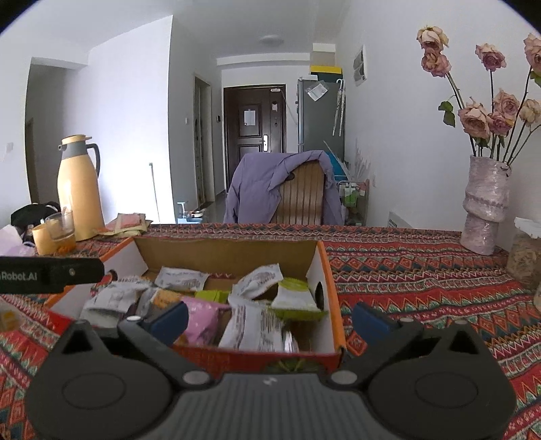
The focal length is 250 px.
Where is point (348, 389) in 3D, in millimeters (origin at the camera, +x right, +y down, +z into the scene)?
(19, 35, 52)

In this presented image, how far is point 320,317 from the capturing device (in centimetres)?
24.6

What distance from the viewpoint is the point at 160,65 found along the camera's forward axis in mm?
2119

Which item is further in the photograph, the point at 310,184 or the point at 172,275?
the point at 310,184

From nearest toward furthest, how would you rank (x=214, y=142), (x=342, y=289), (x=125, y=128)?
(x=342, y=289) → (x=125, y=128) → (x=214, y=142)

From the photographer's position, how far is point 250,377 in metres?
0.056

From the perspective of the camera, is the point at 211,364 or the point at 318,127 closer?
the point at 211,364

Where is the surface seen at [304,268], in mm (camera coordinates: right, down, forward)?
(53, 38, 400)

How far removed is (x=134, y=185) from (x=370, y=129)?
2.617 m

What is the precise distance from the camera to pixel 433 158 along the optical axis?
2.933ft

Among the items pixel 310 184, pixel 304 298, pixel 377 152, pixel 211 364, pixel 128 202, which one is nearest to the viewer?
pixel 211 364

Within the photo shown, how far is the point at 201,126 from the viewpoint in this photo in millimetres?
3621

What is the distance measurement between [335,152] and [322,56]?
5.397 ft

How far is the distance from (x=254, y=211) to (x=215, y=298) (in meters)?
0.919

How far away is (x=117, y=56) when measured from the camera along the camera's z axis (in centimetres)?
202.1

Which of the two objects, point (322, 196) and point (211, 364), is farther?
point (322, 196)

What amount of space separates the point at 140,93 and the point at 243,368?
314.5 centimetres

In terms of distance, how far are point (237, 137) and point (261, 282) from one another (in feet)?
15.331

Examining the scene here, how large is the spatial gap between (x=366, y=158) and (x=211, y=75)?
3.226 m

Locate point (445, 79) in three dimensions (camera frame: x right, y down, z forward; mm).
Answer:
(702, -667, 663)

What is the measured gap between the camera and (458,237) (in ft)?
1.924

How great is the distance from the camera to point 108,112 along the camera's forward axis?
2.315 m

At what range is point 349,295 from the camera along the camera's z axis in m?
0.363
